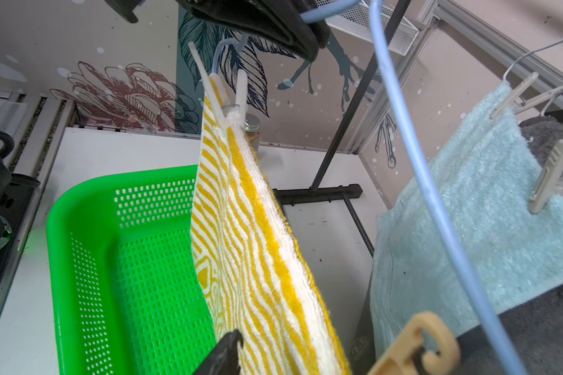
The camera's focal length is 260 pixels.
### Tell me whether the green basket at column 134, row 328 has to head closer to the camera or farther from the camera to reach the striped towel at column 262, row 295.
closer

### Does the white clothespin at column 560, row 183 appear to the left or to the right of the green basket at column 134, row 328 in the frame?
right

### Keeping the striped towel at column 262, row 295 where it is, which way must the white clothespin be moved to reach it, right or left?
left

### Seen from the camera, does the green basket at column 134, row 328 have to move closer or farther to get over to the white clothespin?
closer

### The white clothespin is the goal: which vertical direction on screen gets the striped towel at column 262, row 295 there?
up

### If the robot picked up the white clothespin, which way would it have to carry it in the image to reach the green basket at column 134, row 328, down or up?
down

